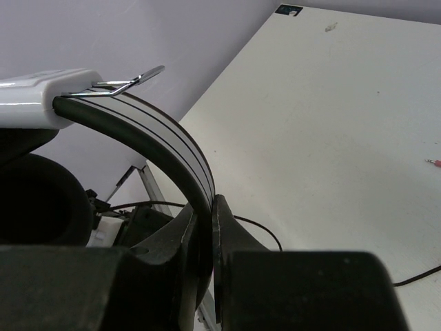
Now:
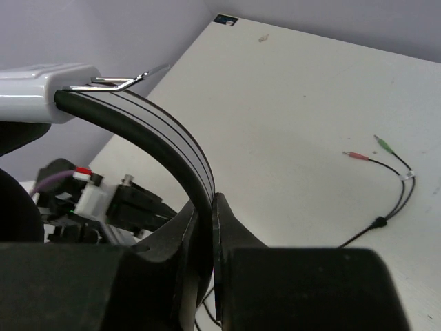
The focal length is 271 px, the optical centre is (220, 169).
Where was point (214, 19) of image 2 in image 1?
[276, 10]
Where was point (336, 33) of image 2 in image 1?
[426, 14]
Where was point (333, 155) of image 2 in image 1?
[412, 163]
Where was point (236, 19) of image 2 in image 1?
[300, 8]
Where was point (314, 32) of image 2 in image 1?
[395, 15]
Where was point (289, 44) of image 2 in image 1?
[361, 32]
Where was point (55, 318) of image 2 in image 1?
on the gripper
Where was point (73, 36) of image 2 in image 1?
[135, 34]
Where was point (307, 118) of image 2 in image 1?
[380, 119]
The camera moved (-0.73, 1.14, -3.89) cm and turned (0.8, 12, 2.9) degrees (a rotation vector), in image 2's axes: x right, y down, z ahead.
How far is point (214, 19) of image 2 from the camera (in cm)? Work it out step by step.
Match in image 1: (276, 10)
Lens distortion: small
Without the rotation = (276, 10) rotated by (-0.8, -12, -2.9) degrees = (211, 17)
Disparity in x = 211 − 214 = -3 px, too small to triangulate
Estimated depth ≈ 94.0 cm
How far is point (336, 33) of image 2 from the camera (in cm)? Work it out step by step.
Match in image 1: (426, 14)
Lens distortion: small
Without the rotation = (426, 14) rotated by (-0.8, -12, -2.9) degrees = (340, 29)
Disparity in x = 340 − 336 = 4 px, too small to triangulate
Estimated depth ≈ 65.0 cm
